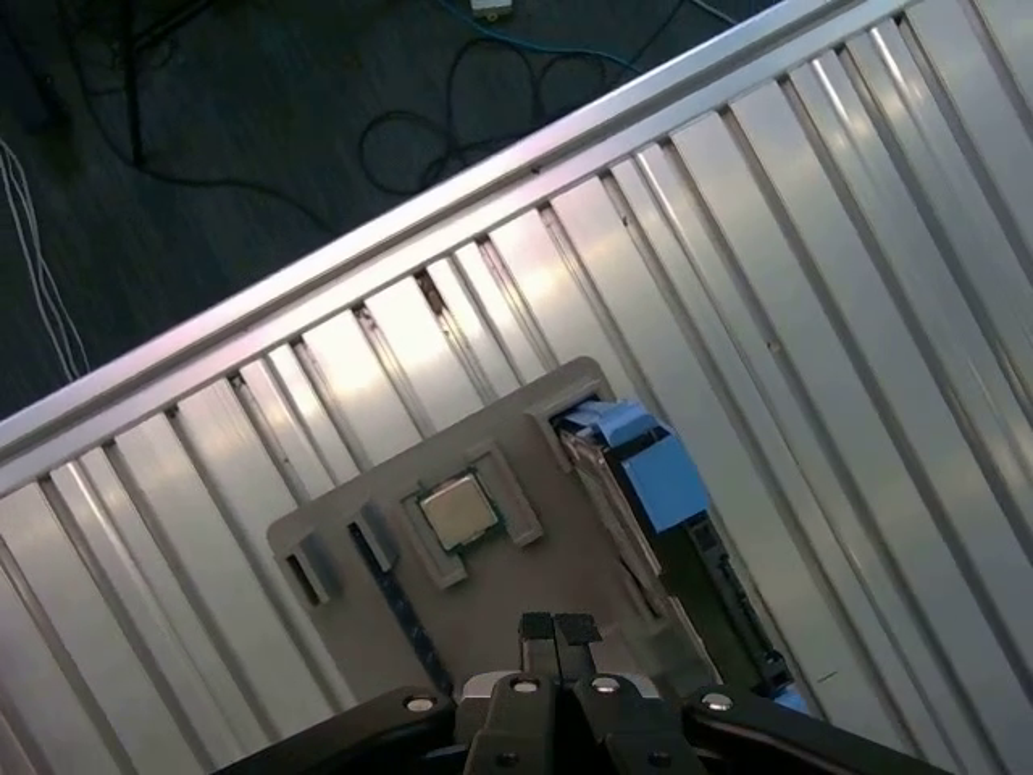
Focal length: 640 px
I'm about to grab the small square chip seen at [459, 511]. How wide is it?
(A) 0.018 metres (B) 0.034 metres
(B) 0.034 metres
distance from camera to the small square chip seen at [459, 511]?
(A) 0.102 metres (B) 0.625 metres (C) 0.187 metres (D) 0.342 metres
(D) 0.342 metres
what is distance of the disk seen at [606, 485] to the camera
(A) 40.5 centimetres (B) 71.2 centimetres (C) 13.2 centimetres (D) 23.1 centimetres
(D) 23.1 centimetres
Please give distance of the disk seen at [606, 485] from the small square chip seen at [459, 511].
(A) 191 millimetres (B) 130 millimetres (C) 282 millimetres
(B) 130 millimetres
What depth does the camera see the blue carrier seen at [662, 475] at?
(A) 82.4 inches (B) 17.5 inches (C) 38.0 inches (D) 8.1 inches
(D) 8.1 inches
